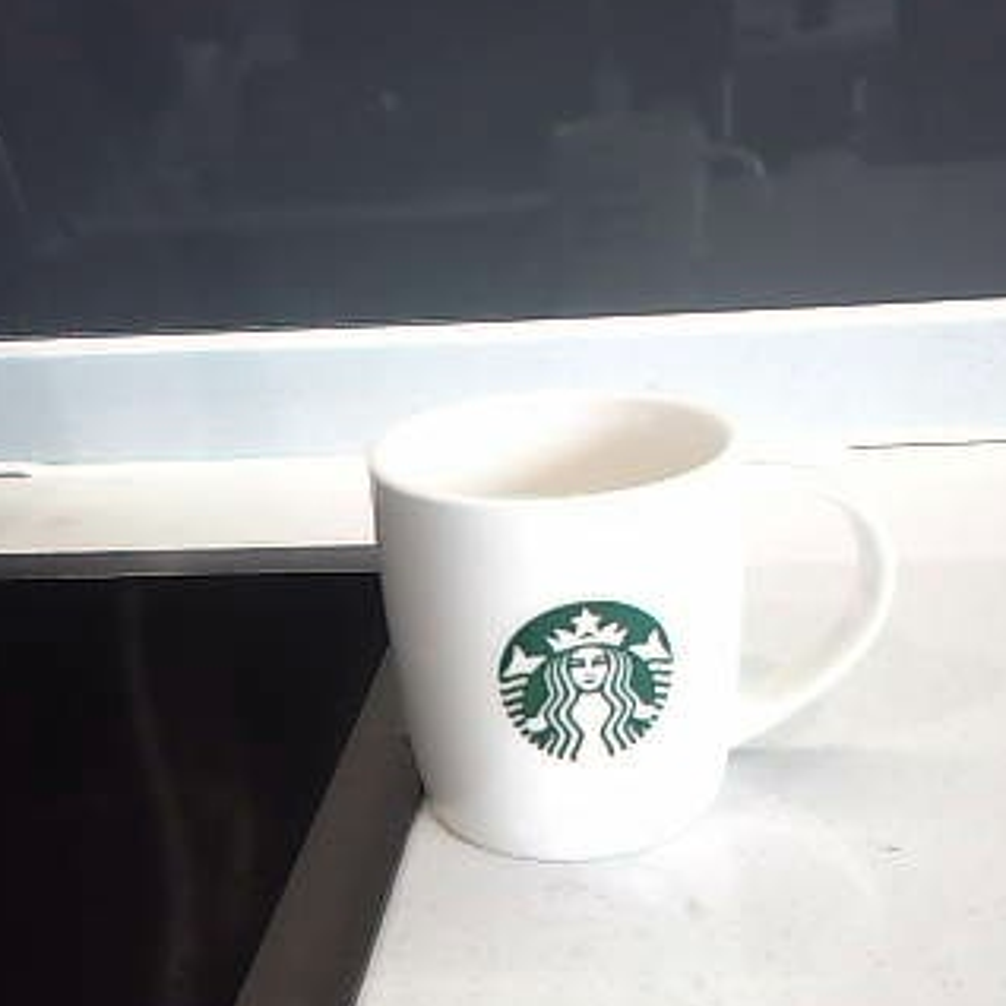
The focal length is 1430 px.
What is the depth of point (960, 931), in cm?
29.8
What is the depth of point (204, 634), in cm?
46.5
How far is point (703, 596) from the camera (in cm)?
31.5
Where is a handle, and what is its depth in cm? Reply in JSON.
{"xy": [767, 703], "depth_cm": 37.4}
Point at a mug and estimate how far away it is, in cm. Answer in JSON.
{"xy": [555, 529], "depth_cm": 29.0}
